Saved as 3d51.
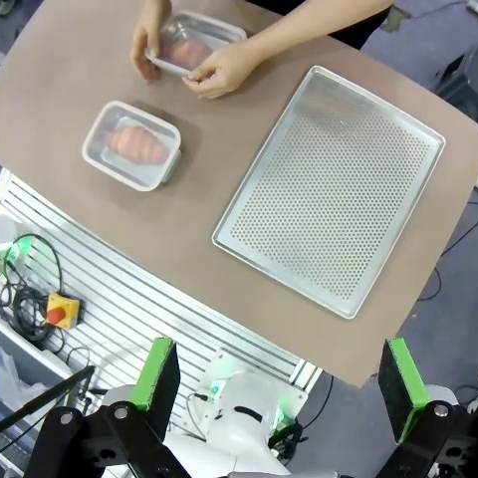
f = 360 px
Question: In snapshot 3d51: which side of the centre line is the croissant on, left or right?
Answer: Left.

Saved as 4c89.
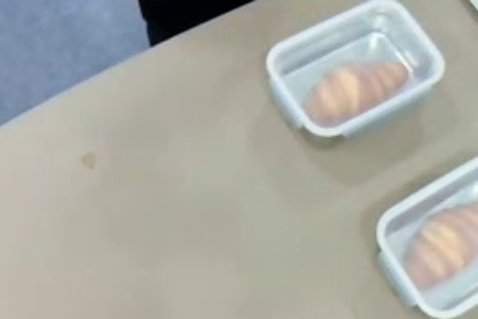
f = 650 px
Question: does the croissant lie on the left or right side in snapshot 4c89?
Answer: Right.

